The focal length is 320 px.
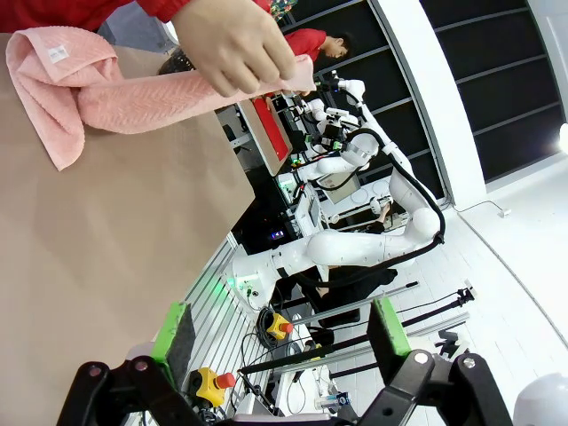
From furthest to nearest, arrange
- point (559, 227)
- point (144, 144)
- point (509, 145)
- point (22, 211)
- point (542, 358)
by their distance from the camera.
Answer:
1. point (509, 145)
2. point (559, 227)
3. point (542, 358)
4. point (144, 144)
5. point (22, 211)

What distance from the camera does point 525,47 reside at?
354.4 cm

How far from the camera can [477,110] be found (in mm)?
4126

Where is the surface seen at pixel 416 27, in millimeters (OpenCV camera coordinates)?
(1914, -2742, 3782)

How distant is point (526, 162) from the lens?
4275 millimetres

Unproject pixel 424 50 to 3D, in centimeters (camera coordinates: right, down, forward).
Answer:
(204.2, -242.6, 390.8)

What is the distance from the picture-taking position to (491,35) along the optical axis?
3.61m

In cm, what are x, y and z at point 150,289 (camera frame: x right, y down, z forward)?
(-23.6, 12.7, 52.8)

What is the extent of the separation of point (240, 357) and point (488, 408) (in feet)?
3.25

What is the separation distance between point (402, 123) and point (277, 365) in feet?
15.41

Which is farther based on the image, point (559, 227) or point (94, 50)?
point (559, 227)

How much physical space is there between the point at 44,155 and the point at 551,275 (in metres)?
3.64

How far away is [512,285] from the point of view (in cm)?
261.7

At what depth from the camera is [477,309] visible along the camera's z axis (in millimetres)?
2668

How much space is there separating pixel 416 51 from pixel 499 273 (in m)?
3.19

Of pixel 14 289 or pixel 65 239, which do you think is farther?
pixel 65 239

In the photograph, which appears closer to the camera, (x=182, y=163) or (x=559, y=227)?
(x=182, y=163)

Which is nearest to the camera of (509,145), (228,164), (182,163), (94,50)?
(94,50)

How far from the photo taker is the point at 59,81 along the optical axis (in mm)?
392

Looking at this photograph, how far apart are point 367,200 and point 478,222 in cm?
216.5

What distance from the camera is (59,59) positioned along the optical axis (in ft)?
1.25

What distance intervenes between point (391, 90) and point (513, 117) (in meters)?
2.09

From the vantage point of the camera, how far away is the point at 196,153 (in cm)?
89.4
